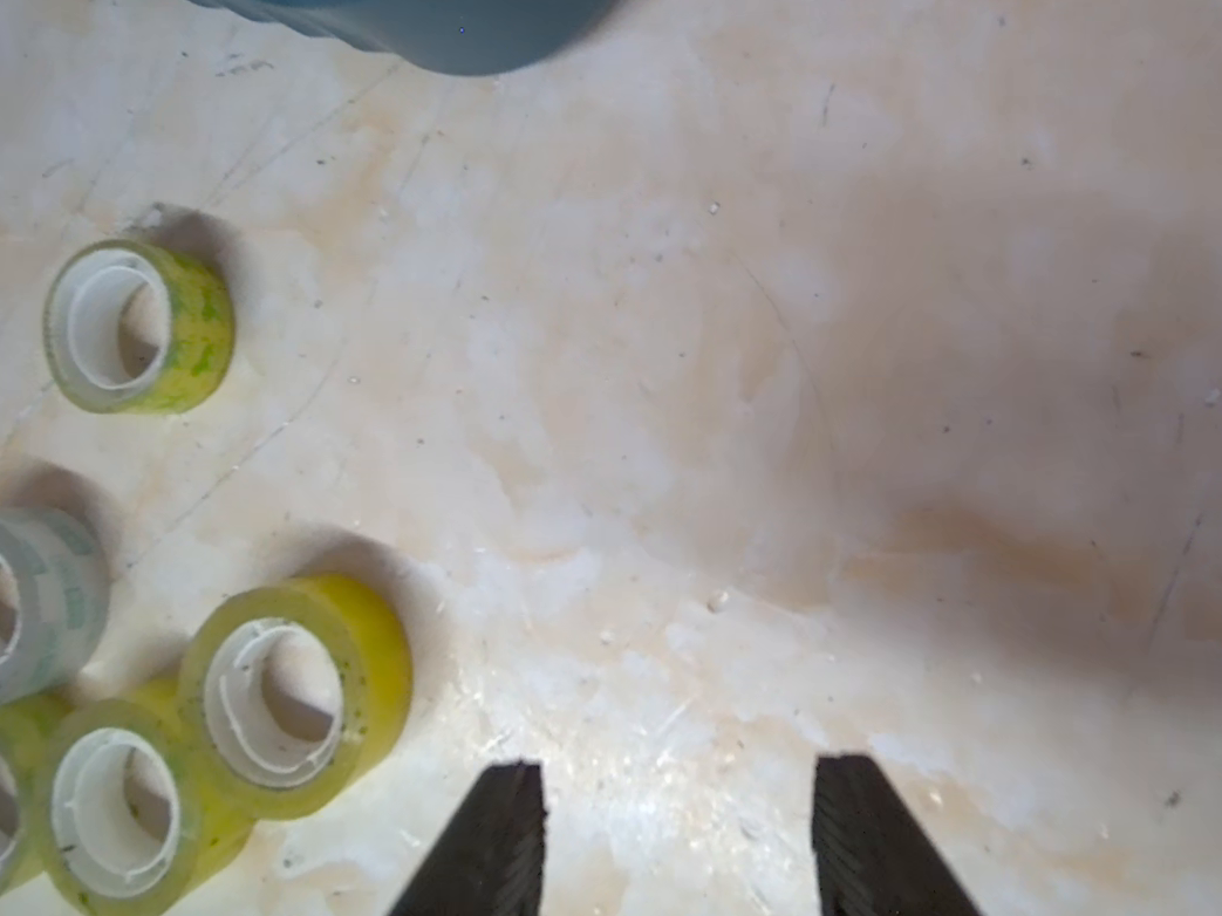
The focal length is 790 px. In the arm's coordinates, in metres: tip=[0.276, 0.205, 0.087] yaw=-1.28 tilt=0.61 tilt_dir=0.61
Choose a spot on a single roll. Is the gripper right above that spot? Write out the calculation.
Single roll: pixel (140, 326)
Spot straight below the gripper: (743, 672)
Offset right in the picture ≈ -0.161 m
Offset up in the picture ≈ 0.074 m
Picture right, in the arm's axes = (cos(yaw), sin(yaw)) = (cos(-1.28), sin(-1.28)) = (0.287, -0.958)
Picture up, in the arm's axes = (-sin(yaw), cos(yaw)) = (0.958, 0.287)
Move = offset right × picture right + offset up × picture up = -0.161 × (0.287, -0.958) + 0.074 × (0.958, 0.287) = (0.025, 0.175) m
New position = tip + move = (0.276, 0.205) + (0.025, 0.175) = (0.301, 0.380) m
Length of the move = √(0.025² + 0.175²) = 0.177 m
Lined up (within 0.02 m)? 0.177 ≥ 0.02, so no
